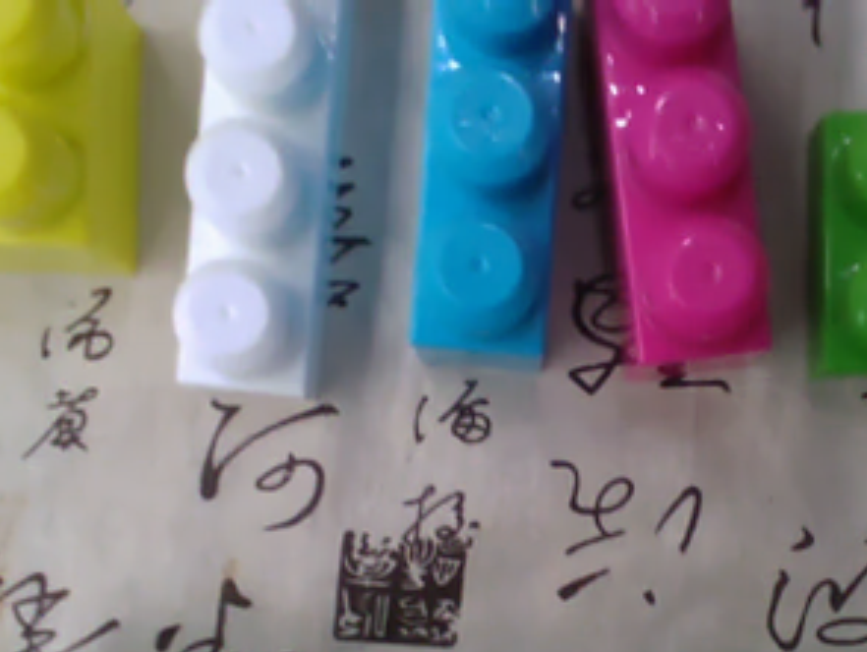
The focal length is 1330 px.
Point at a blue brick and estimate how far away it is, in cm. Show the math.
Pixel: (461, 275)
Opposite edges: (427, 177), (556, 186)
Apparent size = √((556 − 427)² + (186 − 177)²) = 129 px
Actual size ≈ 2.9 cm
Depth = focal length × actual size / apparent size = 1330 × 2.9 / 129 = 29.9 cm
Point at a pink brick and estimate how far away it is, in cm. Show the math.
Pixel: (691, 252)
Opposite edges: (610, 185), (751, 169)
Apparent size = √((751 − 610)² + (185 − 169)²) = 142 px
Actual size ≈ 3.1 cm
Depth = focal length × actual size / apparent size = 1330 × 3.1 / 142 = 29.0 cm
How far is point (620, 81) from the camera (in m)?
0.295
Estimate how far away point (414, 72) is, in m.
0.336
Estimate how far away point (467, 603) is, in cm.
33.4
